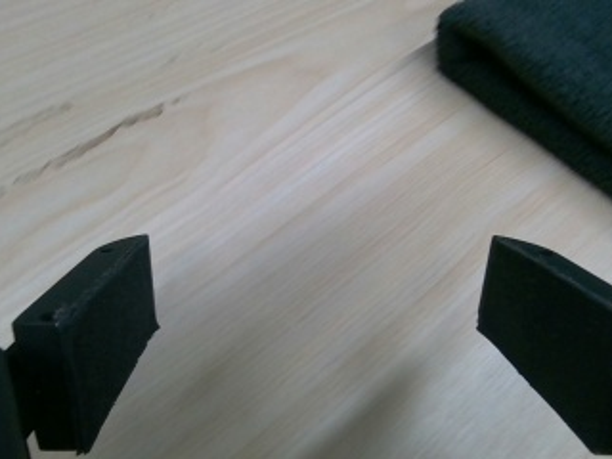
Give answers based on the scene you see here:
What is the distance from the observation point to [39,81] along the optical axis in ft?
0.553

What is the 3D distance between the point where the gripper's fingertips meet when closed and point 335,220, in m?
0.035

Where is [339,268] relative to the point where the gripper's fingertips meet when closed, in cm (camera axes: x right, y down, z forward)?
(0.8, 0.5, 2.4)

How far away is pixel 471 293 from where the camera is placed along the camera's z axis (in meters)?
0.138

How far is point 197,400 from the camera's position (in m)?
0.116

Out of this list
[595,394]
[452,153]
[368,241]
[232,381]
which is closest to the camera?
[595,394]

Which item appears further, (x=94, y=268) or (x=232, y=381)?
(x=232, y=381)

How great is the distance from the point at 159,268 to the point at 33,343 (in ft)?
0.240

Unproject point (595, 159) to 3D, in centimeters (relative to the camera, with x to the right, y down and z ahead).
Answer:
(10.6, -2.6, 15.8)

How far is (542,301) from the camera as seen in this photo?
8.2cm

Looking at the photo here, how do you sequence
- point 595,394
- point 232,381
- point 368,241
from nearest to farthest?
point 595,394 → point 232,381 → point 368,241

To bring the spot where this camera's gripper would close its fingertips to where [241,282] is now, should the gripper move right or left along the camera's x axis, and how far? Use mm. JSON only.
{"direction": "left", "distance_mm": 24}

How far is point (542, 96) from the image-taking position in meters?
0.162

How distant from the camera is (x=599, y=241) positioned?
0.150 meters

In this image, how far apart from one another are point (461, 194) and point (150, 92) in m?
0.130

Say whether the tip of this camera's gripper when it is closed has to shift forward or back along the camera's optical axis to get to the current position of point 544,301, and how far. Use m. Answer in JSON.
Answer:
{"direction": "back", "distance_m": 0.032}

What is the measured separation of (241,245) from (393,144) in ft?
0.237

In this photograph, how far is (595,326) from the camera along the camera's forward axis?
7.2cm

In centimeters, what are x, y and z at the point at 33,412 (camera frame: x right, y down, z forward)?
(-4.4, 2.9, 6.4)

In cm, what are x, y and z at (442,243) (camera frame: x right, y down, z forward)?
(4.7, 0.5, 14.5)

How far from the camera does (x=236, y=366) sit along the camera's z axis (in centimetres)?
12.1

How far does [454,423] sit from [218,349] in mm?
70

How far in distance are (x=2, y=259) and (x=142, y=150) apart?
60 millimetres

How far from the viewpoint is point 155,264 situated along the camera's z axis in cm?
13.4

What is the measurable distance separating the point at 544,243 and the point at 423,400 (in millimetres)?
71

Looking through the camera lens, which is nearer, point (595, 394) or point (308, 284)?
point (595, 394)
